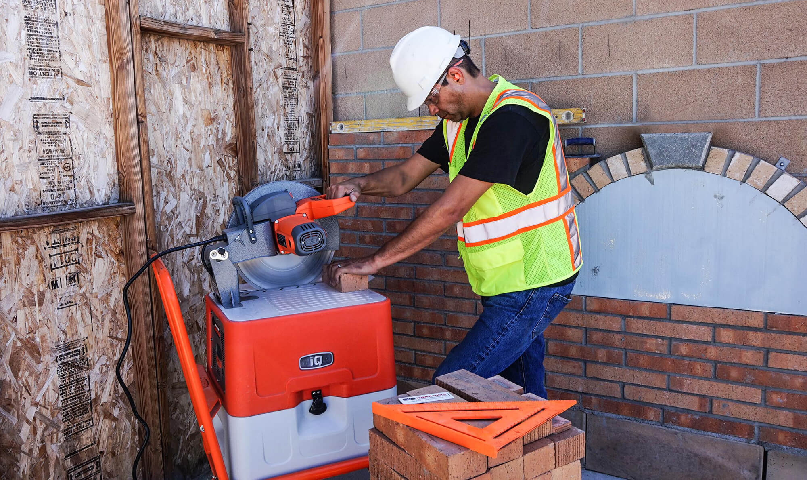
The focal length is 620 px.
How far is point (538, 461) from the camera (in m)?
1.89
